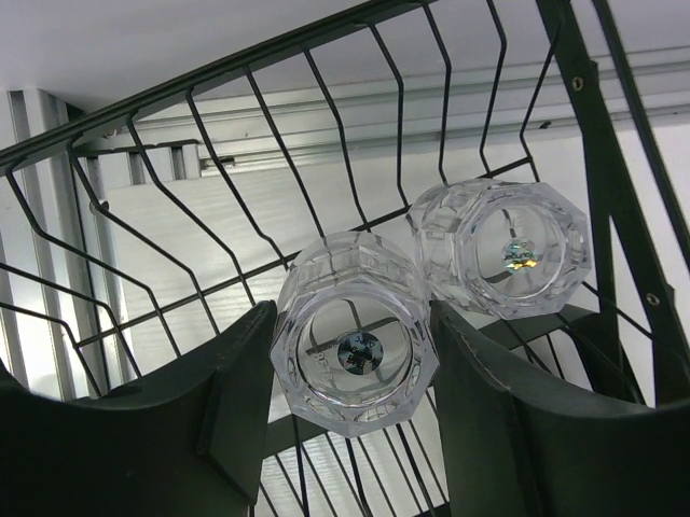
<question>i need the depth for point (457, 331)
(Unit: centimetres) Round it. Digits only.</question>
<answer>11</answer>
<question>Let me know the depth of point (433, 198). (Unit: centimetres) Round it. Digits only.</question>
<answer>19</answer>
<question>Point (111, 229) and point (86, 36): which of them is farther from the lens?</question>
<answer>point (111, 229)</answer>
<question>What depth would a depth sensor at the camera report for point (491, 430) (centimetres)? Round it. Digits only.</question>
<answer>8</answer>
<question>How far back from the lens is point (465, 219) (centimetres)? Round it. Digits only.</question>
<answer>15</answer>
<question>How much distance separates the camera from point (557, 265) (centimetres)? Round it. Digits only.</question>
<answer>14</answer>
<question>How far would I have to move to get from point (86, 36) to point (465, 219) in a straight line (centimetres)? Round it. Digits only.</question>
<answer>21</answer>
